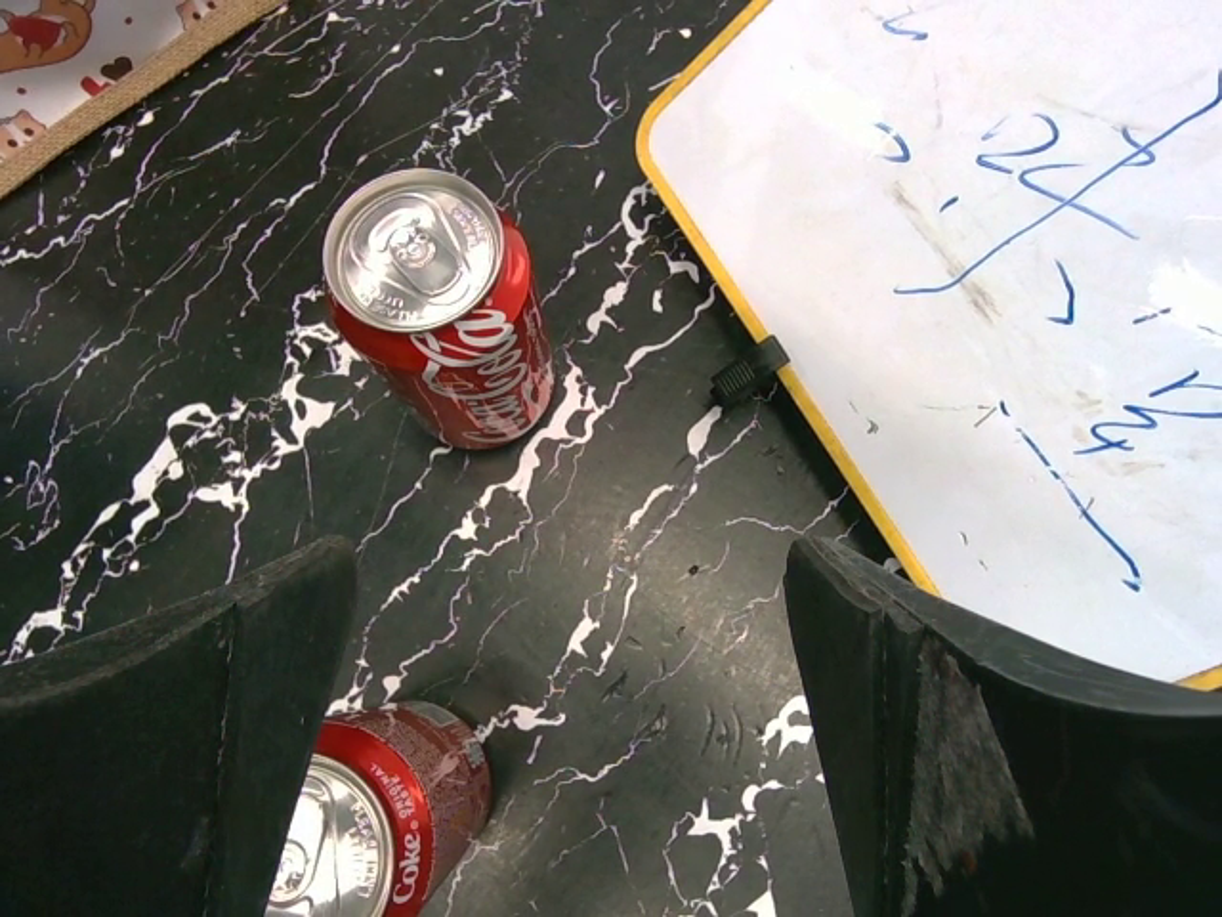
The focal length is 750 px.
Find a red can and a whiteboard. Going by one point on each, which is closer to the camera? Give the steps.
Red can: pixel (426, 268), depth ≈ 22.0 cm
Whiteboard: pixel (961, 199), depth ≈ 26.7 cm
Compare the depths: 22.0 < 26.7
Closer to the camera: red can
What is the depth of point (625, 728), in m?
0.298
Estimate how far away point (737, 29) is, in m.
0.302
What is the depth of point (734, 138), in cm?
30.6
